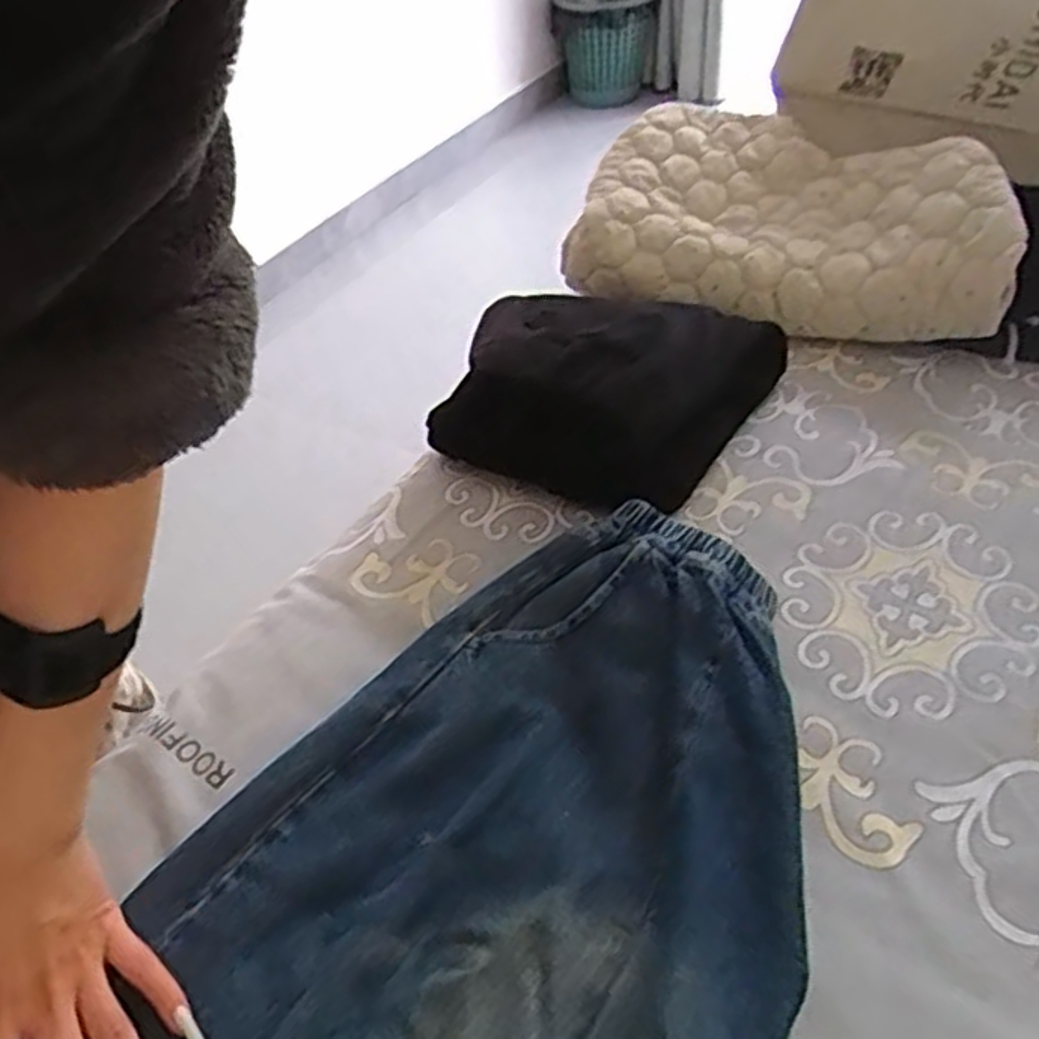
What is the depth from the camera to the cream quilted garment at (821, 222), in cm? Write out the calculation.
Edges: (585, 201), (1024, 254)
True span across the line of sight ≈ 40.7 cm
Span in the image = √((1024 − 585)² + (254 − 201)²) = 442 px
Focal length ≈ 920 px
Distance = focal length × true span / span in the image = 920 × 40.7 / 442 = 84.7 cm
